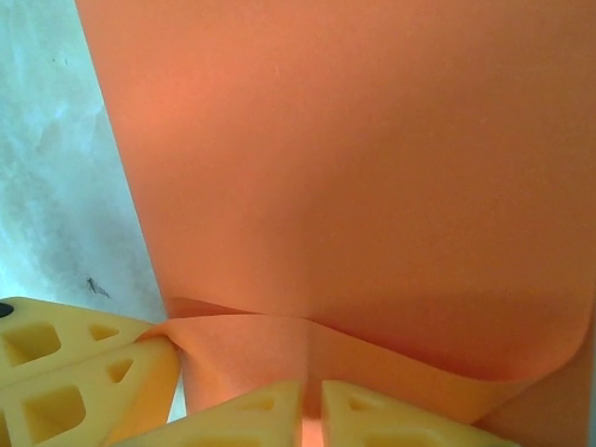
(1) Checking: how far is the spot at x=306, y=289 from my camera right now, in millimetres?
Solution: 83 mm
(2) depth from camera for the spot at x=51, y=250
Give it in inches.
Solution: 6.4 in
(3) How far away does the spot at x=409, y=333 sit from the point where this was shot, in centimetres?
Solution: 7.2 cm
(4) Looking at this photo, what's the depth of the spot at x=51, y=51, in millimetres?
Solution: 114 mm
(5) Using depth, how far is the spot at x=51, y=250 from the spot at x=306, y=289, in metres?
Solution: 0.116 m
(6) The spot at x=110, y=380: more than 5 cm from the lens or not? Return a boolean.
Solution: true
